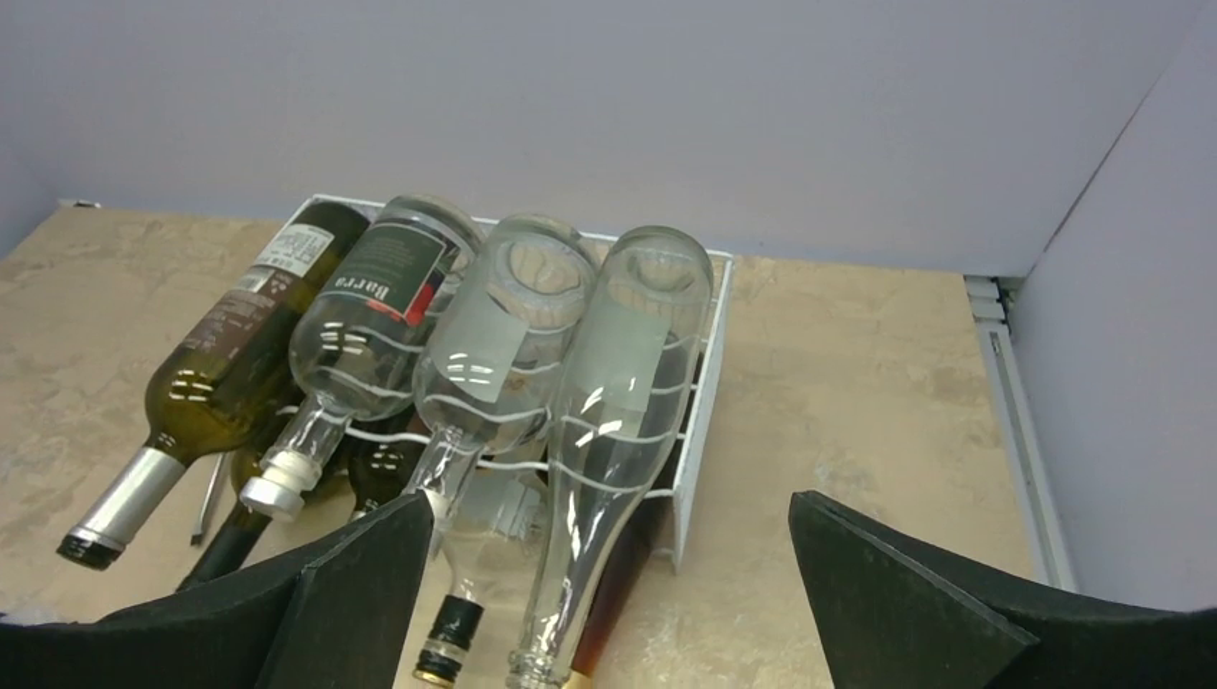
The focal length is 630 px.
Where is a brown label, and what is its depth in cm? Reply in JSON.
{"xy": [238, 315], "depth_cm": 41.7}
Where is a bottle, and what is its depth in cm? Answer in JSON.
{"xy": [217, 394], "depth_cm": 39.5}
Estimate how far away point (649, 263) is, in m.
0.427
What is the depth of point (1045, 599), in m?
0.076
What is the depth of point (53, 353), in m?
0.645
